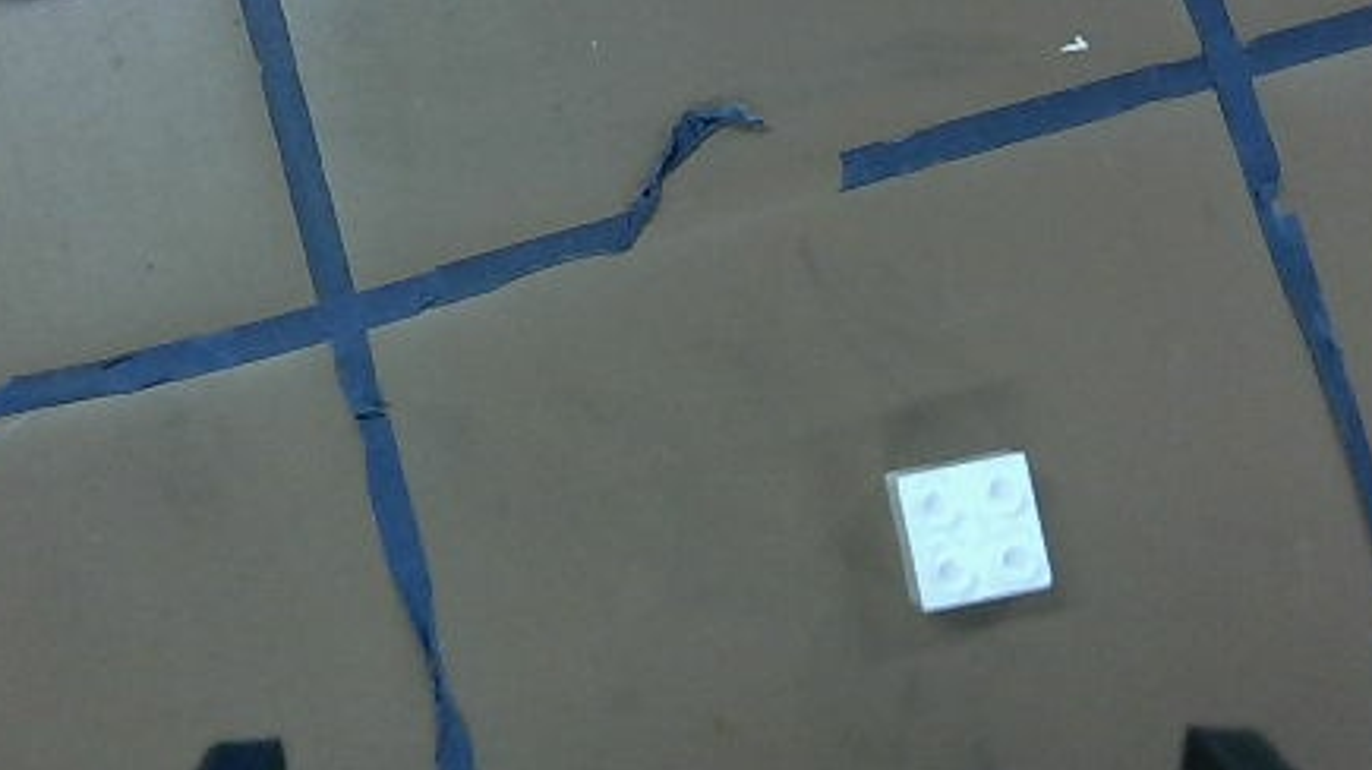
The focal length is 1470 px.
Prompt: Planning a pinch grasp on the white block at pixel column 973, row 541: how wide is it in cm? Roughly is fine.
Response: 3 cm

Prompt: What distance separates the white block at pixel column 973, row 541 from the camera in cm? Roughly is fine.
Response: 35 cm

